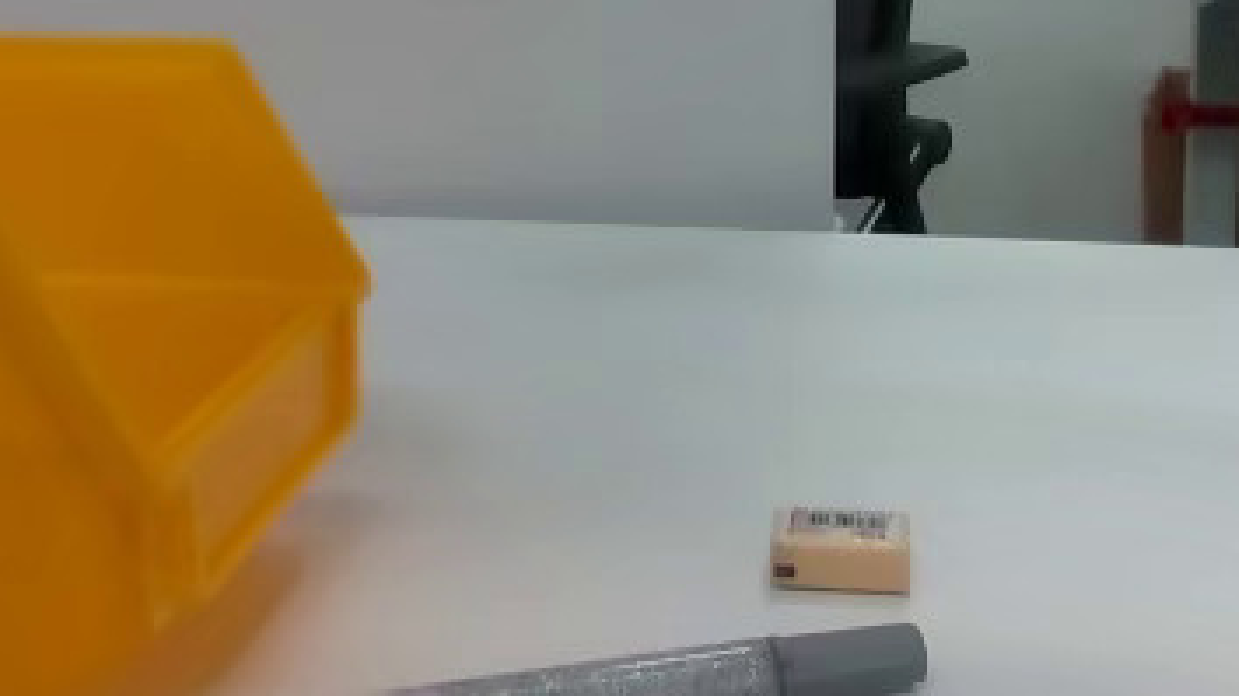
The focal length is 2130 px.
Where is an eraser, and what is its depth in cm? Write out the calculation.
Location: (824, 550)
Edge pixels: (775, 547), (908, 553)
Size in pixels = sqrt((908 - 775)^2 + (553 - 547)^2) = 133 px
Actual size ≈ 3.0 cm
Depth = focal length * actual size / size in pixels = 2130 * 3.0 / 133 = 48.0 cm
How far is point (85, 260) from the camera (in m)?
0.54
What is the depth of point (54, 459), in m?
0.41
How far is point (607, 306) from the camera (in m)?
0.71
